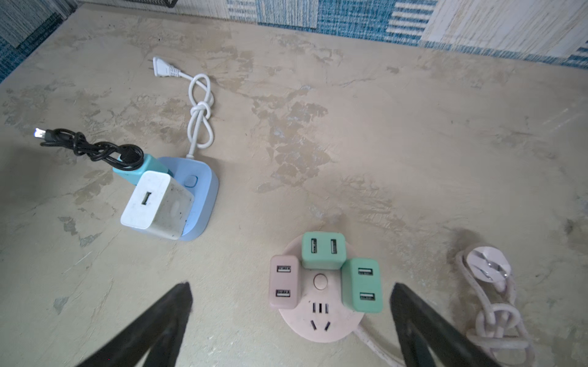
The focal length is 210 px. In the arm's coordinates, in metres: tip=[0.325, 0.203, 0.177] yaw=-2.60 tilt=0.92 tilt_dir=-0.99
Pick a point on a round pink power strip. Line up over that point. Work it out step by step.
Round pink power strip: pixel (321, 320)
Going straight down, the gripper lands at: (296, 296)
Error right in the picture ~ 0.025 m
Error up in the picture ~ -0.021 m
Picture right, in the arm's axes = (cos(yaw), sin(yaw)) = (cos(-2.60), sin(-2.60)) = (-0.857, -0.516)
Picture up, in the arm's axes = (-sin(yaw), cos(yaw)) = (0.516, -0.857)
Move = error right * picture right + error up * picture up = 0.025 * (-0.857, -0.516) + (-0.021) * (0.516, -0.857) = (-0.032, 0.005) m
Goal = tip + move = (0.325, 0.203) + (-0.032, 0.005) = (0.293, 0.208) m
Length of the move = sqrt((-0.032)**2 + 0.005**2) = 0.032 m
Already lined up (within 0.02 m)? 0.032 >= 0.02, so no
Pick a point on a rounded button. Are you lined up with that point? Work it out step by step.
Rounded button: pixel (321, 282)
Going straight down, the gripper lands at: (296, 296)
Error right in the picture ~ 0.026 m
Error up in the picture ~ 0.012 m
Picture right, in the arm's axes = (cos(yaw), sin(yaw)) = (cos(-2.60), sin(-2.60)) = (-0.857, -0.516)
Picture up, in the arm's axes = (-sin(yaw), cos(yaw)) = (0.516, -0.857)
Move = error right * picture right + error up * picture up = 0.026 * (-0.857, -0.516) + 0.012 * (0.516, -0.857) = (-0.016, -0.024) m
Goal = tip + move = (0.325, 0.203) + (-0.016, -0.024) = (0.309, 0.179) m
Length of the move = sqrt((-0.016)**2 + (-0.024)**2) = 0.029 m
Lined up (within 0.02 m)? 0.029 >= 0.02, so no
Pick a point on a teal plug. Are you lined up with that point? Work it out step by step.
Teal plug: pixel (360, 270)
Going straight down, the gripper lands at: (296, 296)
Error right in the picture ~ 0.056 m
Error up in the picture ~ 0.019 m
Picture right, in the arm's axes = (cos(yaw), sin(yaw)) = (cos(-2.60), sin(-2.60)) = (-0.857, -0.516)
Picture up, in the arm's axes = (-sin(yaw), cos(yaw)) = (0.516, -0.857)
Move = error right * picture right + error up * picture up = 0.056 * (-0.857, -0.516) + 0.019 * (0.516, -0.857) = (-0.038, -0.045) m
Goal = tip + move = (0.325, 0.203) + (-0.038, -0.045) = (0.287, 0.158) m
Length of the move = sqrt((-0.038)**2 + (-0.045)**2) = 0.059 m
Lined up (within 0.02 m)? 0.059 >= 0.02, so no
